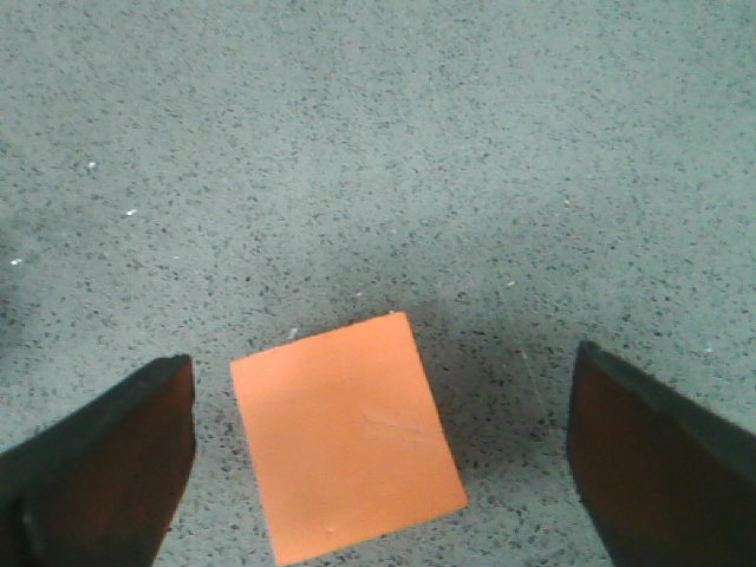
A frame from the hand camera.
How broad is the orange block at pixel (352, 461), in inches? Roughly 2in.
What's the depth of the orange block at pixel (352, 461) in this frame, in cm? Around 17cm.
